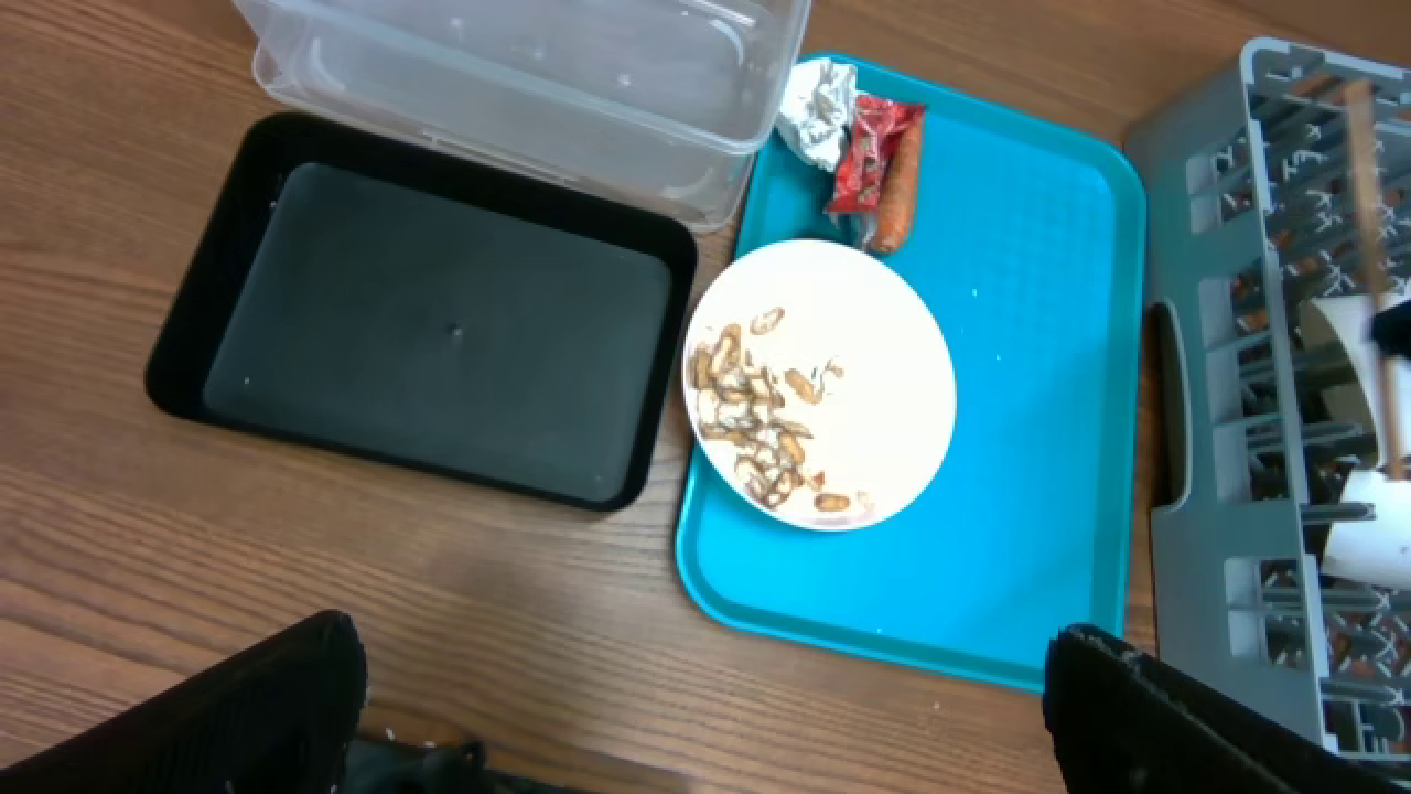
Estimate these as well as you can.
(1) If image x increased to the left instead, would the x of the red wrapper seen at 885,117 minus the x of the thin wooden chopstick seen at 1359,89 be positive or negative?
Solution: Positive
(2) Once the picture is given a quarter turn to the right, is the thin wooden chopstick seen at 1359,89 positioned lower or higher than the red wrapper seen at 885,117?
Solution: Lower
